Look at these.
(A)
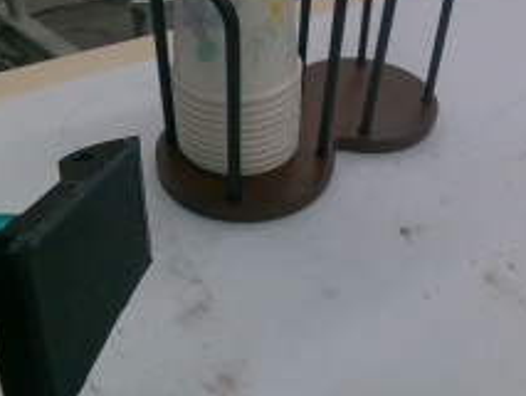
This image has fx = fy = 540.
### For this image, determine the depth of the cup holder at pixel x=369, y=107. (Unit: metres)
0.323 metres.

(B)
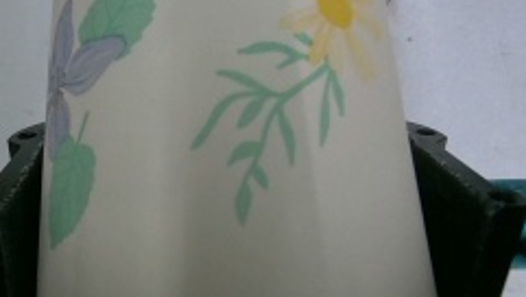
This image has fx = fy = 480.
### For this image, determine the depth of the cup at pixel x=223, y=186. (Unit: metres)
0.060 metres.

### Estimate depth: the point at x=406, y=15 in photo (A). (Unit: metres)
0.499 metres.

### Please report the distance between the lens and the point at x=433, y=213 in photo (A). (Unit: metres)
0.300 metres.

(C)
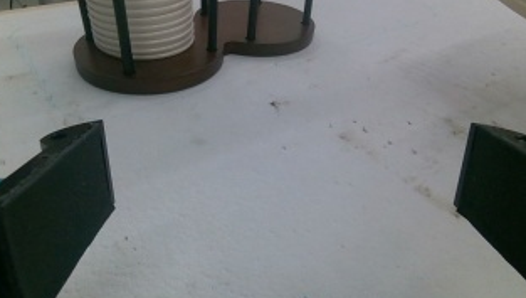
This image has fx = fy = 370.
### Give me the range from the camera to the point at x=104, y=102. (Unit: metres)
0.220 metres.

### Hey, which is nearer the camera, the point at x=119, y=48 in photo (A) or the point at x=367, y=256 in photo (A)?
The point at x=367, y=256 in photo (A).

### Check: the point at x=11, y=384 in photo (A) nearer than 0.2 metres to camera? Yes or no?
Yes.

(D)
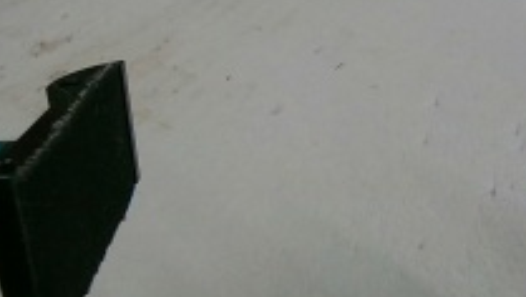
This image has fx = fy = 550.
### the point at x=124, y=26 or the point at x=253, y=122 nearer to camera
The point at x=253, y=122.

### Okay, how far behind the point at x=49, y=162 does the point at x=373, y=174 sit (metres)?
0.090 metres.

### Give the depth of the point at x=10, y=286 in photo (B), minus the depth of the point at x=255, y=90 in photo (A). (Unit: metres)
-0.202 metres.

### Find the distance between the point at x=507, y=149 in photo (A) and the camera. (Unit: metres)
0.347 metres.

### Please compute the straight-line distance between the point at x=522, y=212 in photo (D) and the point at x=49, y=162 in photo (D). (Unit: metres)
0.123 metres.

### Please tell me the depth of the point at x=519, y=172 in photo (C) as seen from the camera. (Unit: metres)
0.079 metres.

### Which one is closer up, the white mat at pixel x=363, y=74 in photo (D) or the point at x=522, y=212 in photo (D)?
The point at x=522, y=212 in photo (D).

